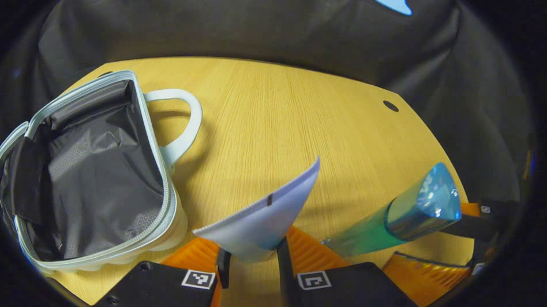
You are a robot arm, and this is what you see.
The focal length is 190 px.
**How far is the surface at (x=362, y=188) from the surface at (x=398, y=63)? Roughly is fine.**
approx. 52 cm

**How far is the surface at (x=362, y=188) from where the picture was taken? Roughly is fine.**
approx. 23 cm

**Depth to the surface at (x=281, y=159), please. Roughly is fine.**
approx. 24 cm

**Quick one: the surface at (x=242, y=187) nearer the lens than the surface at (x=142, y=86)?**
yes

